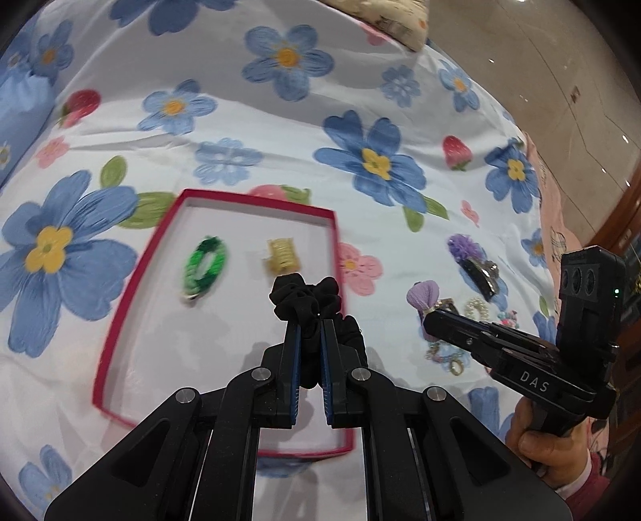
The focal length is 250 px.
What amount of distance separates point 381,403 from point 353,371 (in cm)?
1.7

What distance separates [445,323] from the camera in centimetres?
15.6

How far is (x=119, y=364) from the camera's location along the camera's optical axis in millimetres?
159

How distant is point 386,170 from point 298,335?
0.49 m

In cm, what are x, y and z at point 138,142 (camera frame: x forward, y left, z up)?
(30.5, 28.7, 20.3)

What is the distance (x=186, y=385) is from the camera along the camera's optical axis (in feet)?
0.57

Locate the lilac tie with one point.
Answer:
(423, 296)

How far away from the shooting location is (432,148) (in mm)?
542

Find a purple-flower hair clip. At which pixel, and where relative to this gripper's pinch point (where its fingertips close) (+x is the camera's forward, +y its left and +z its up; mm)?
(475, 260), offset (256, -310, 40)

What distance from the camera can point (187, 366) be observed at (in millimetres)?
186

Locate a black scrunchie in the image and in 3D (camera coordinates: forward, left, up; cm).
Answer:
[307,296], at (12.7, 0.1, -1.7)

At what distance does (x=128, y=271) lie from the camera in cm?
21.5

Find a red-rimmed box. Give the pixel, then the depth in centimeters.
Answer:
[116, 320], 16.8 centimeters

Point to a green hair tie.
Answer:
(204,266)

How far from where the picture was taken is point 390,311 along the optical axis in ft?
0.94

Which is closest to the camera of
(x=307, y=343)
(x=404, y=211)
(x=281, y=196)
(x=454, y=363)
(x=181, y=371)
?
(x=307, y=343)

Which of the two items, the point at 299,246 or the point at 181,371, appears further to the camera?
the point at 299,246

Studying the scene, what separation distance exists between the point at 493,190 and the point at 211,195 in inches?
29.46

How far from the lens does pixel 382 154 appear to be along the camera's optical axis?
504 mm

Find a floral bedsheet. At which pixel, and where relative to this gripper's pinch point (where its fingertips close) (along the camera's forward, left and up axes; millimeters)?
[361, 100], offset (312, -113, 388)

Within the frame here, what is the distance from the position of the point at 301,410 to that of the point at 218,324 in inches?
4.37

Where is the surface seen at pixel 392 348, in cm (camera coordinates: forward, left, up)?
(25.3, -9.2, -9.4)

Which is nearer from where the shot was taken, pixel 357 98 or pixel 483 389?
pixel 483 389
